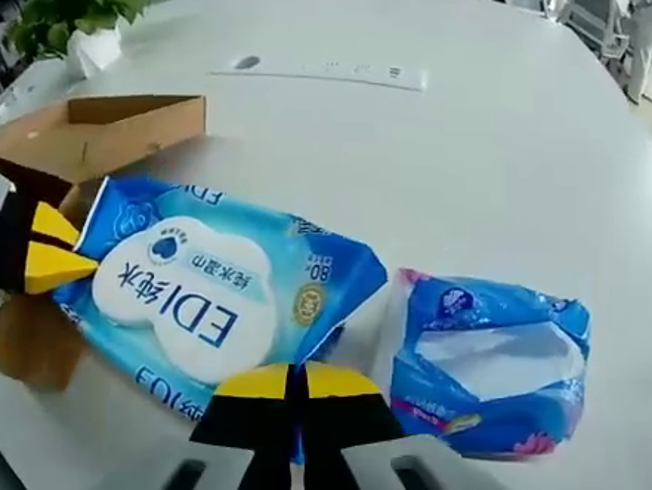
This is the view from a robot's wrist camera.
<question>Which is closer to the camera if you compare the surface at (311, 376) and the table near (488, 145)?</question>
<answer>The surface at (311, 376)</answer>
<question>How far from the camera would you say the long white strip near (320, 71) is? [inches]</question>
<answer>About 14.0 in</answer>
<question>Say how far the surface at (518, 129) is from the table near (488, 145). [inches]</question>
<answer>About 2.4 in</answer>
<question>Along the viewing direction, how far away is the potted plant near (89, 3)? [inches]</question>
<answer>About 13.2 in</answer>
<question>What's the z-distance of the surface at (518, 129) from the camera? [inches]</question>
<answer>About 11.2 in</answer>
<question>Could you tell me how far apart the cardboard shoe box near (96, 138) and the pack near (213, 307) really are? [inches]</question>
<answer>About 5.7 in</answer>
